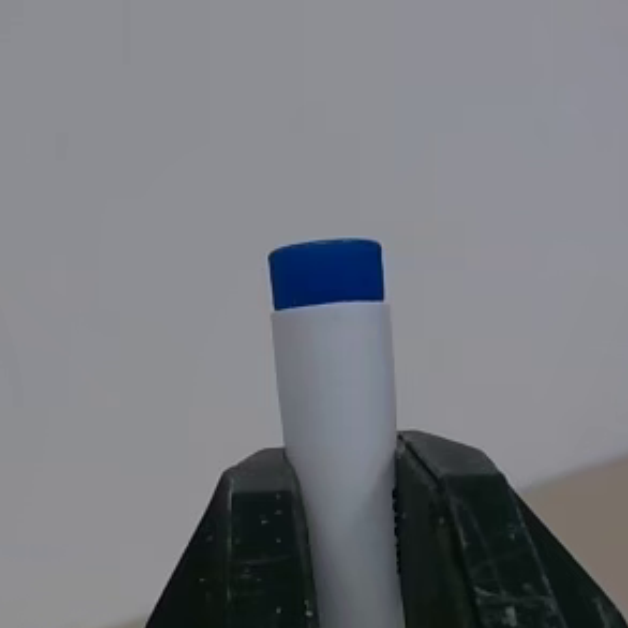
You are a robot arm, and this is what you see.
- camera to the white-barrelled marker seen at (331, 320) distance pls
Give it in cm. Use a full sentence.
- From where the picture was taken, the white-barrelled marker seen at (331, 320) is about 9.0 centimeters away.
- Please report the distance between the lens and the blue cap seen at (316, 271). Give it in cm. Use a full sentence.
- From the lens, the blue cap seen at (316, 271) is about 9.2 centimeters away.
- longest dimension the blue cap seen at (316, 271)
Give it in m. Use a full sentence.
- The object referred to as the blue cap seen at (316, 271) is roughly 0.013 meters long.
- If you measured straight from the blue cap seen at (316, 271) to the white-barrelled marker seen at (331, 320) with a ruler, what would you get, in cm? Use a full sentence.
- distance from the blue cap seen at (316, 271) to the white-barrelled marker seen at (331, 320) is roughly 0.6 centimeters
